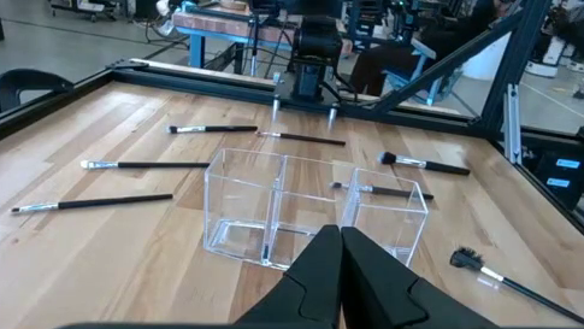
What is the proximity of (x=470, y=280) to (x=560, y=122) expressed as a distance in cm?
372.5

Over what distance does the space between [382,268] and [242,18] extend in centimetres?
174.4

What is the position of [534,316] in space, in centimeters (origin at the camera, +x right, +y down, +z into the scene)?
(21.3, 13.3, 32.5)

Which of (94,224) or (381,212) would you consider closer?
(94,224)

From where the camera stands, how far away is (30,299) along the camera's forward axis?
27.9 centimetres

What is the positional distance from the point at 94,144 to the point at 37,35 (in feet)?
14.31

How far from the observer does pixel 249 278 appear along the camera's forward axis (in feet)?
1.07

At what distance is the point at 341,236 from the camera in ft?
0.32

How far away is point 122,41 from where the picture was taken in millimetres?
4046

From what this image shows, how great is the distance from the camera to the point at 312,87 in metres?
0.73

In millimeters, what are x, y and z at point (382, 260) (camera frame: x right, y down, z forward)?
(19, 20, 81)

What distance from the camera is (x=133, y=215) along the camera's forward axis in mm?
385

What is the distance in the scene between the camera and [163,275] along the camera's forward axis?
31.6 cm

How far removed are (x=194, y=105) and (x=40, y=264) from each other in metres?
0.42

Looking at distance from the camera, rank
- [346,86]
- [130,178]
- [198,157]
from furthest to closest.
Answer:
1. [346,86]
2. [198,157]
3. [130,178]

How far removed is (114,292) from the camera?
0.29m

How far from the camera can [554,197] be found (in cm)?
54.4

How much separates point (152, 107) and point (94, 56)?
136.89 inches

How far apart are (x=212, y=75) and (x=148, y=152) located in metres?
0.35

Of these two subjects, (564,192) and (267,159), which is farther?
(564,192)

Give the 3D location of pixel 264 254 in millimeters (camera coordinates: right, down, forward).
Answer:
(-25, 82, 351)

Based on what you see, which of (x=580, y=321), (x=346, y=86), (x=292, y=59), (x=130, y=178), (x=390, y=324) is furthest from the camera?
(x=346, y=86)

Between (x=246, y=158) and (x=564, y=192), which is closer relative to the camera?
(x=246, y=158)
